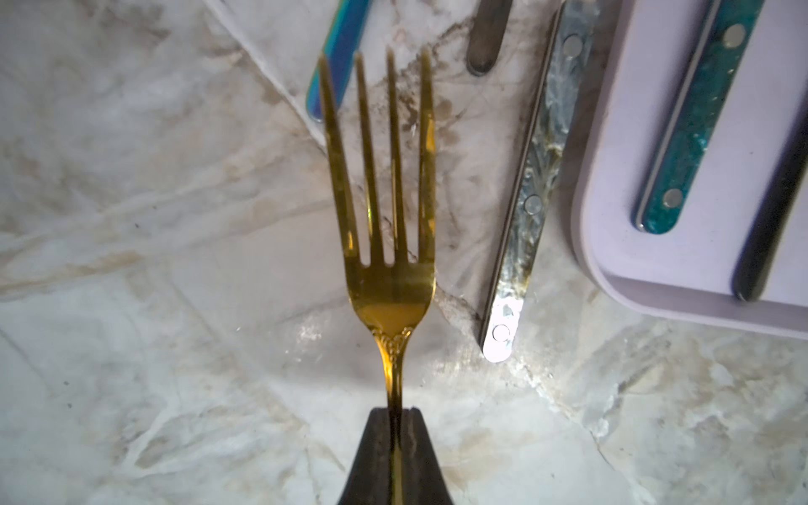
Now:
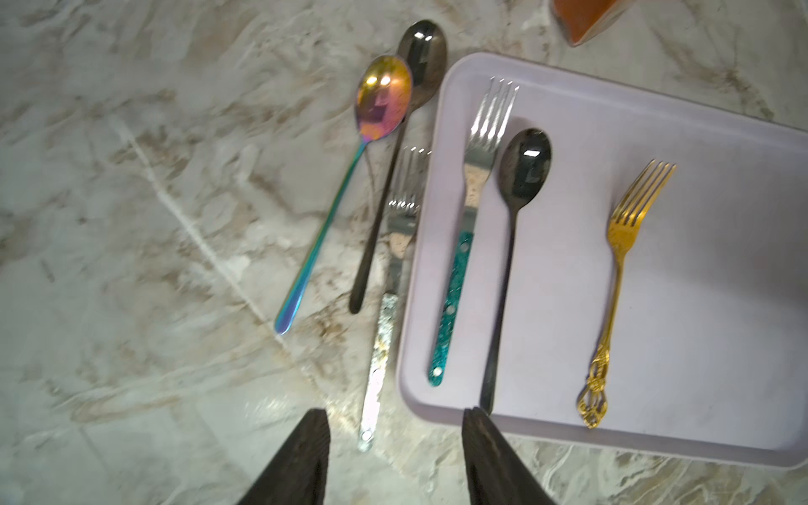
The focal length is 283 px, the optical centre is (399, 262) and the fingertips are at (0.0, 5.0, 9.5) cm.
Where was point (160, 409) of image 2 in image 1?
[109, 278]
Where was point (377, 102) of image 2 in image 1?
out of view
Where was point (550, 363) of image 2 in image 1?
out of view
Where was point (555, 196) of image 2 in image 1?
out of view
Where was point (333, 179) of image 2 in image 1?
out of view
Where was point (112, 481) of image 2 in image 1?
[55, 397]
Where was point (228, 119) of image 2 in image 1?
out of view
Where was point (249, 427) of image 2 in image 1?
[275, 313]
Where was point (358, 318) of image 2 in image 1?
[487, 87]
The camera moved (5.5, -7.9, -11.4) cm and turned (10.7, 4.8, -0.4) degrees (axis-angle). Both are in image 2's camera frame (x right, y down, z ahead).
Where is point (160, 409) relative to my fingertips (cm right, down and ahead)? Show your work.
Match in image 1: (109, 278)
Lens distortion: small
Corrected for the turn = (109, 278) rotated by (-10.7, -4.8, 0.4) degrees = (45, 334)
Shift in x = 45 − 160 = -115 px
Pixels from centre = 45 − 399 = -354 px
Depth = (focal length × move right − pixels from centre × move ahead) / shift = (283 × 5.5 − (-354) × (-11.4)) / (-115) = (1556.5 − 4035.6) / (-115) = -2479.1 / (-115) = 21.6 cm
Right of the camera ≈ -18.3 cm
Down from the camera ≈ 10.5 cm
From the fingertips = (right, down, depth) − fingertips = (-18.3, 10.5, 21.6) − (0.0, 5.0, 9.5) = (-18.3, 5.5, 12.1) cm
Would the fingertips close on that exact spot? no
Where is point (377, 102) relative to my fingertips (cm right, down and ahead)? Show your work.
Match in image 1: out of view, so can't triangulate
Estimated depth ≈ 20.7 cm
Right of the camera ≈ -1.6 cm
Down from the camera ≈ -11.0 cm
From the fingertips = (right, down, depth) − fingertips = (-1.6, -11.0, 20.7) − (0.0, 5.0, 9.5) = (-1.6, -16.0, 11.2) cm
Would the fingertips close on that exact spot? no
